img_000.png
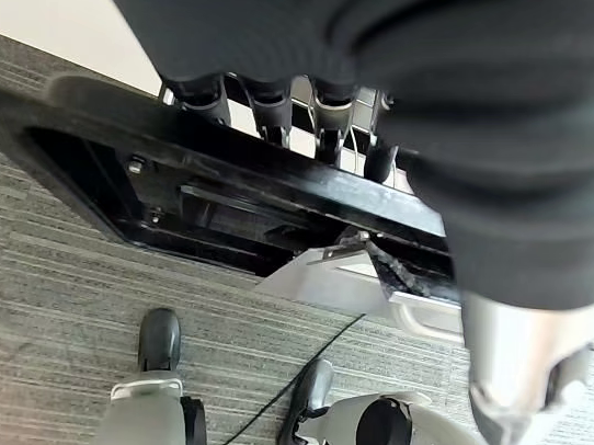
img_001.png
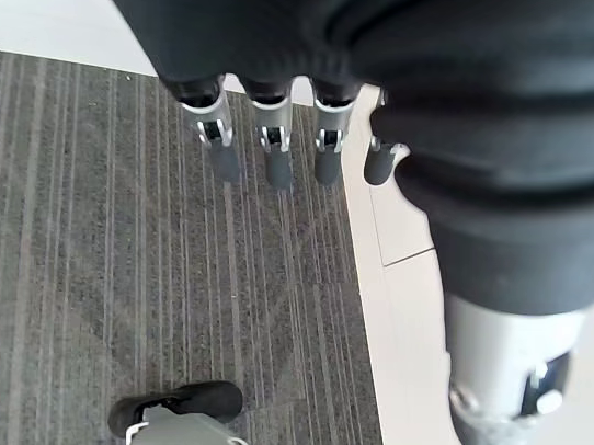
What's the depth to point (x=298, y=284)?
~645 millimeters
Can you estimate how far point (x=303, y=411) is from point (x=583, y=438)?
~400 millimeters
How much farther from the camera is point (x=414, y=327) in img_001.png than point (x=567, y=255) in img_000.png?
475 millimeters
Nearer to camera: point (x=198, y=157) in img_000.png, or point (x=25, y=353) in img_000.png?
point (x=198, y=157) in img_000.png
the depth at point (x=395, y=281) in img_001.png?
~578 millimeters
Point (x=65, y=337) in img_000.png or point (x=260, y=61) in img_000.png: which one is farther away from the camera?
point (x=65, y=337) in img_000.png
